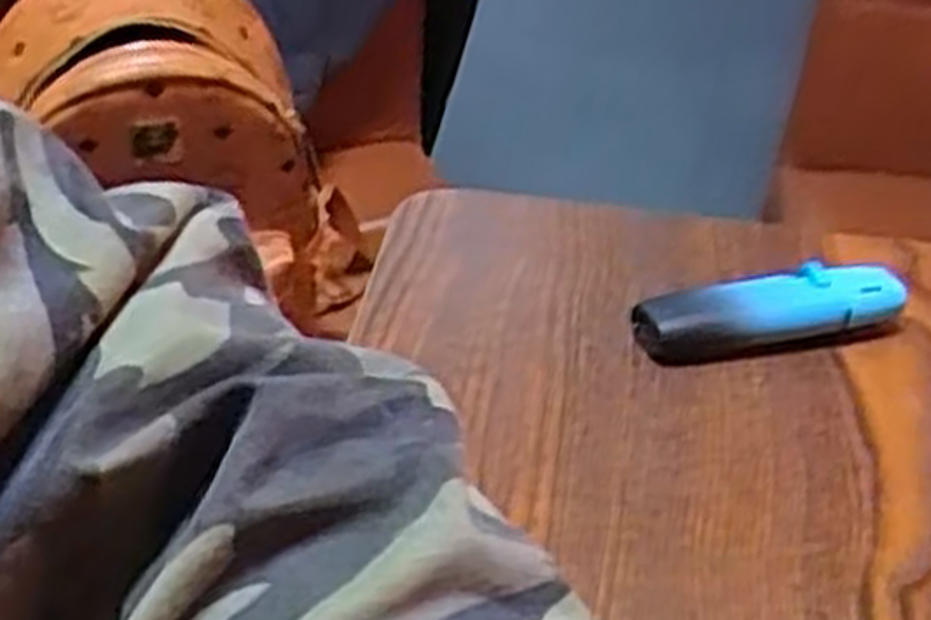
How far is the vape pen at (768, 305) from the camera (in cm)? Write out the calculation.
Edge pixels: (635, 337), (904, 282)
Real size across the line of sight ≈ 8.3 cm
Size in pixels = √((904 − 635)² + (337 − 282)²) = 275 px
Focal length ≈ 1320 px
Depth = focal length × real size / size in pixels = 1320 × 8.3 / 275 = 39.8 cm
